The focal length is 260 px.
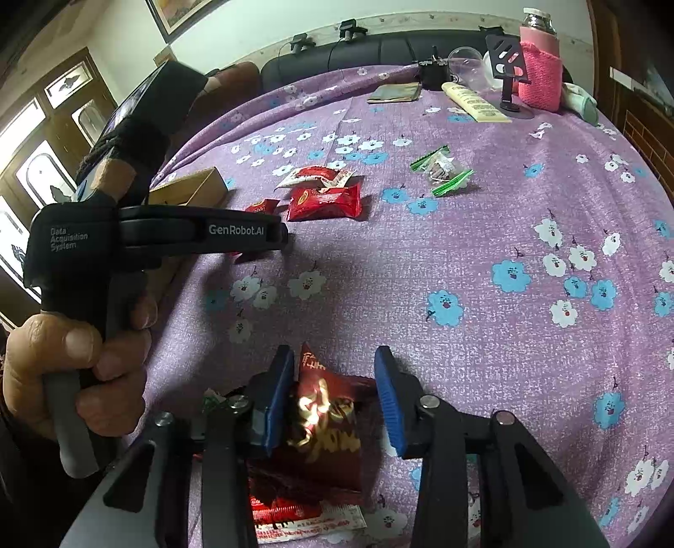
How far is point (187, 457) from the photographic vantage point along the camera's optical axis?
0.209 ft

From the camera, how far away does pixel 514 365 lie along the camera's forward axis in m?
0.103

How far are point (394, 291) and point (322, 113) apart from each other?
370 mm

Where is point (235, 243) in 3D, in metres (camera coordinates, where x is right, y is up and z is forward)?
(-0.044, 0.019, 0.111)

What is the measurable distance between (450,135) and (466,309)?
212 mm

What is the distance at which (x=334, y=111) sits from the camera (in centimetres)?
36.1

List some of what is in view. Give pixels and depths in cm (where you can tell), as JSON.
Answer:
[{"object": "black stand", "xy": [508, 68]}, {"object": "dark red packet", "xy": [324, 417], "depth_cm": 9.0}]

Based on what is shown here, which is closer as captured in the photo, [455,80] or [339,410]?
[339,410]

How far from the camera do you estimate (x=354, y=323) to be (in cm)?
14.5

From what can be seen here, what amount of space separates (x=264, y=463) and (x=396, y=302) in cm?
10.7

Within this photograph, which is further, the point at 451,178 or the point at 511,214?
the point at 451,178

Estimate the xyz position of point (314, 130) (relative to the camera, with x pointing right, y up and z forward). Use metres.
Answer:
(-0.026, 0.214, 0.312)

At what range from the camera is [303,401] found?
95mm

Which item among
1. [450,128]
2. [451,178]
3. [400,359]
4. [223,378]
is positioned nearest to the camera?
[400,359]

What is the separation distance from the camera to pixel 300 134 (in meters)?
0.315

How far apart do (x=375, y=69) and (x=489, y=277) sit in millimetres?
611

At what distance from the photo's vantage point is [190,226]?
86 mm

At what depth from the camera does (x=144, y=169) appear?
75mm
